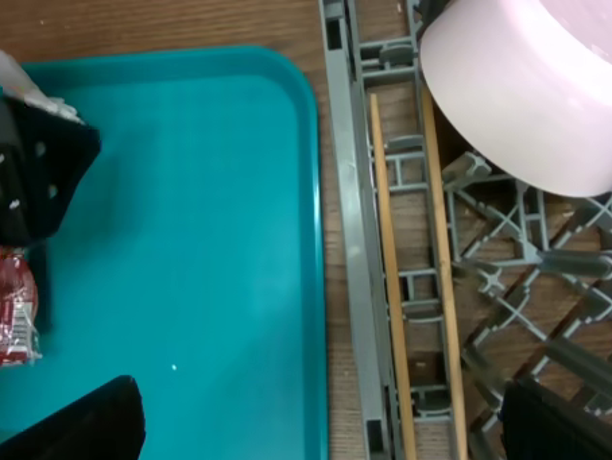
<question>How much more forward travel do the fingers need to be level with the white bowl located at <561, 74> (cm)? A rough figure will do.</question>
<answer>10 cm</answer>
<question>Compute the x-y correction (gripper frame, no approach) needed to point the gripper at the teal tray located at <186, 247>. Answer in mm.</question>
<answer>94 mm left and 57 mm down</answer>
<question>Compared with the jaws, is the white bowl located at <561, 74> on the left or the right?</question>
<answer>Right</answer>
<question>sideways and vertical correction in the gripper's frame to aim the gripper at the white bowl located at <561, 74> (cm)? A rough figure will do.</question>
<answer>9 cm right and 6 cm up</answer>
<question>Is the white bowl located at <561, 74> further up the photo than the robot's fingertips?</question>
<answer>Yes</answer>
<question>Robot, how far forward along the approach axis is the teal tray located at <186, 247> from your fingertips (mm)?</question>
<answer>198 mm</answer>
